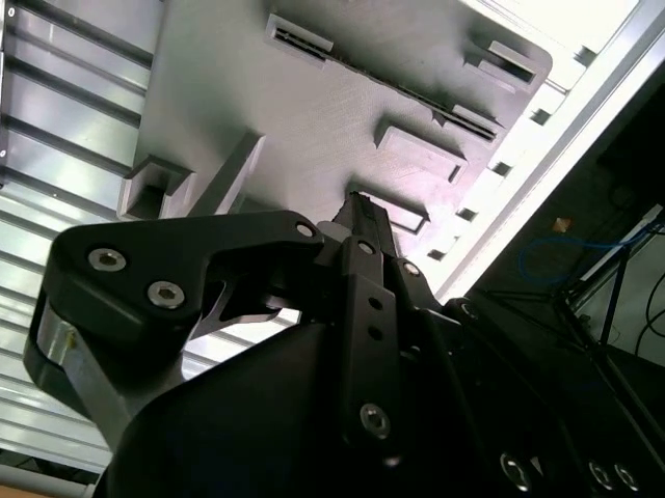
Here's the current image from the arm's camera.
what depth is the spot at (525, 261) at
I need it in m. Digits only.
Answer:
1.257
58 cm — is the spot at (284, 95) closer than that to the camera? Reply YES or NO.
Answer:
YES
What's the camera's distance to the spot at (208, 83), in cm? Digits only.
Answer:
24.8
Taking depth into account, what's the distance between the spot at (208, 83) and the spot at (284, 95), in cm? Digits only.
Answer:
4.6
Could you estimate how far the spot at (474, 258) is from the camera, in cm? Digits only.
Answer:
31.9
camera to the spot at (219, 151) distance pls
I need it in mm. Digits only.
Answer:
271
